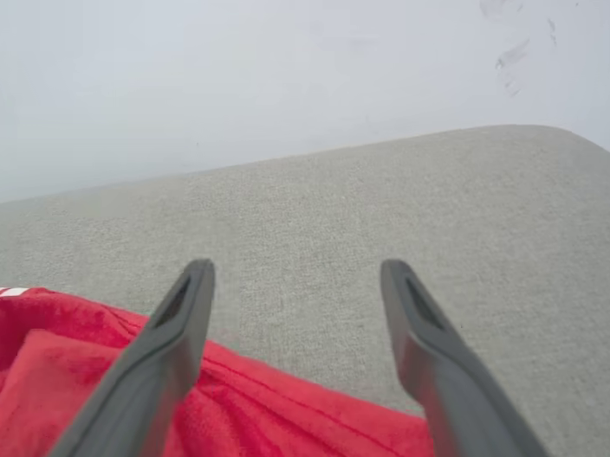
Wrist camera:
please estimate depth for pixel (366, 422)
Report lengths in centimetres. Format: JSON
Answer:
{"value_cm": 17.4}
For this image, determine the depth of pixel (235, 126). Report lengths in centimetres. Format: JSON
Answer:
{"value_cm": 60.4}
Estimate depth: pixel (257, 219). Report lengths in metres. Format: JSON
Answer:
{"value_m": 0.348}
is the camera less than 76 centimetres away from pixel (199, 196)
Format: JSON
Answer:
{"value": true}
